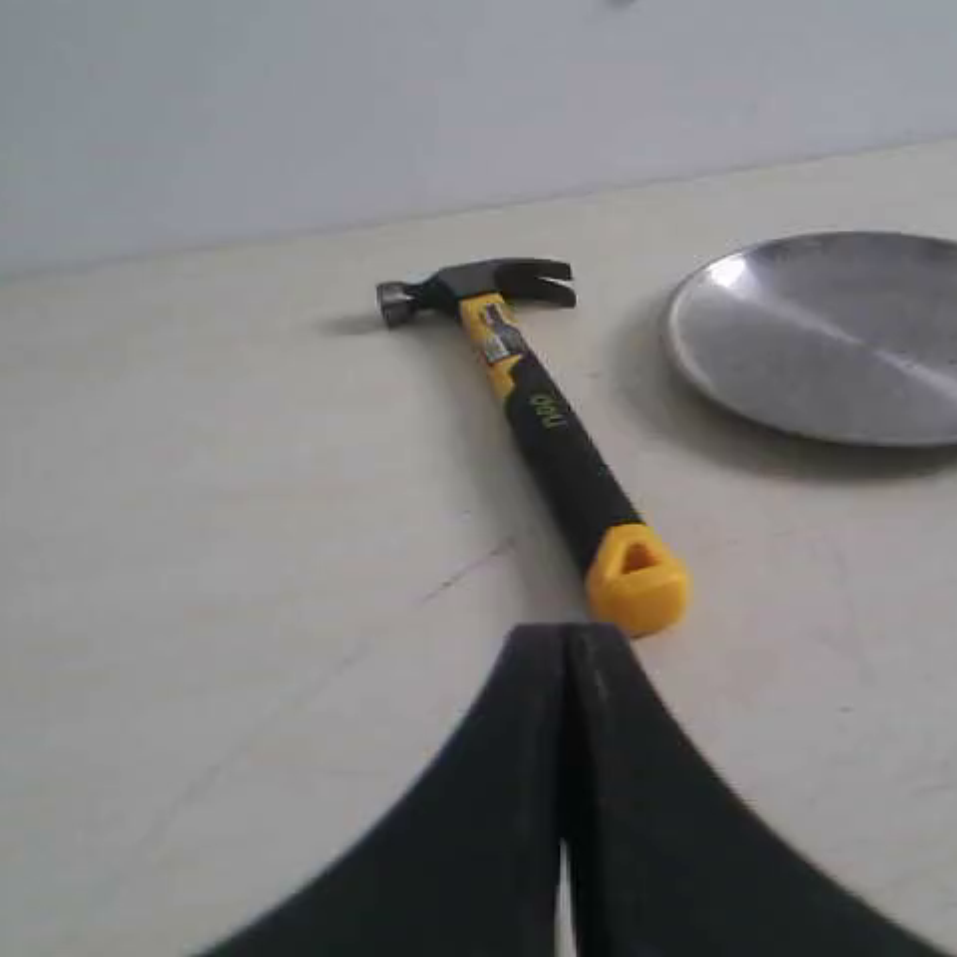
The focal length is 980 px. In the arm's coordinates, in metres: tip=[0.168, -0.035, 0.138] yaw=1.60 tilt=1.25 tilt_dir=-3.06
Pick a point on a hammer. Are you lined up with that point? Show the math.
Hammer: at (537, 427)
Going straight down, the gripper lands: below the picture
Offset right in the picture ≈ -0.036 m
Offset up in the picture ≈ 0.255 m
Picture right, in the arm's axes = (cos(yaw), sin(yaw)) = (cos(1.60), sin(1.60)) = (-0.029, 1.000)
Picture up, in the arm's axes = (-sin(yaw), cos(yaw)) = (-1.000, -0.029)
Move = offset right * picture right + offset up * picture up = -0.036 * (-0.029, 1.000) + 0.255 * (-1.000, -0.029) = (-0.254, -0.043) m
Goal = tip + move = (0.168, -0.035) + (-0.254, -0.043) = (-0.086, -0.078) m
Distance to move = sqrt((-0.254)^2 + (-0.043)^2) = 0.258 m
Lined up (within 0.02 m)? 0.258 >= 0.02, so no
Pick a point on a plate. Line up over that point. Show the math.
Plate: at (884, 335)
Going straight down, the gripper lands: below the picture
Offset right in the picture ≈ 0.133 m
Offset up in the picture ≈ 0.345 m
Picture right, in the arm's axes = (cos(yaw), sin(yaw)) = (cos(1.60), sin(1.60)) = (-0.029, 1.000)
Picture up, in the arm's axes = (-sin(yaw), cos(yaw)) = (-1.000, -0.029)
Move = offset right * picture right + offset up * picture up = 0.133 * (-0.029, 1.000) + 0.345 * (-1.000, -0.029) = (-0.349, 0.123) m
Goal = tip + move = (0.168, -0.035) + (-0.349, 0.123) = (-0.181, 0.088) m
Distance to move = sqrt((-0.349)^2 + 0.123^2) = 0.370 m
Lined up already (within 0.02 m)? 0.370 >= 0.02, so no
